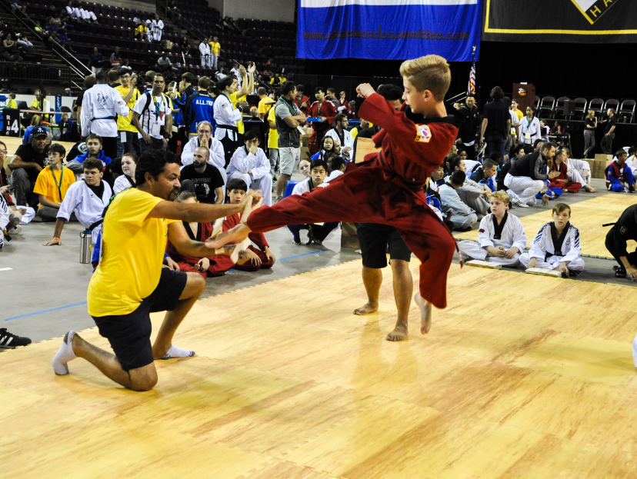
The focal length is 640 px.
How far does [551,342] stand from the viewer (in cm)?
405

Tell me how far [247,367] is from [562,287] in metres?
3.31

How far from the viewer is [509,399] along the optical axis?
3.14m

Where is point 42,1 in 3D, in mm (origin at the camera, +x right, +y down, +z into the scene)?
(-8612, -7447, 19875)

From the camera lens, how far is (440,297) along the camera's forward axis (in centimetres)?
322

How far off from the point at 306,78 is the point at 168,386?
1752 cm

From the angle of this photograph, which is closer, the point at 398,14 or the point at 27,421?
the point at 27,421

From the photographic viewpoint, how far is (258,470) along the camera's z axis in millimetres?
2371

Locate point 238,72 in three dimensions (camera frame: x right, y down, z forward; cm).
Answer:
(-246, -510, 1944)

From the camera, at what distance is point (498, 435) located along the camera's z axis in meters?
2.74

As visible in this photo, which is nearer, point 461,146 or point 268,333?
point 268,333

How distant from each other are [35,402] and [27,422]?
21 cm

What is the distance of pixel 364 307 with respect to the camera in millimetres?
4531

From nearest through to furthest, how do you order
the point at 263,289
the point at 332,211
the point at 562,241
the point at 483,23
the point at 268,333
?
1. the point at 332,211
2. the point at 268,333
3. the point at 263,289
4. the point at 562,241
5. the point at 483,23

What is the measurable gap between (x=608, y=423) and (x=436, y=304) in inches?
37.2

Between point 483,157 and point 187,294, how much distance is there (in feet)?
34.6

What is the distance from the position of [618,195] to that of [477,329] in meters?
9.15

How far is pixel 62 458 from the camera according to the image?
7.89 feet

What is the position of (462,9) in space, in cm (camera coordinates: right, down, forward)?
(371, -592, 1638)

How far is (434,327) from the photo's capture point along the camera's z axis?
4281 mm

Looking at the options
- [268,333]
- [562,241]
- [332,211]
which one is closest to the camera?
[332,211]

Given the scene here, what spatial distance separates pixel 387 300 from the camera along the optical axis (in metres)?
4.92

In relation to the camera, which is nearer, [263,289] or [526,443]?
[526,443]
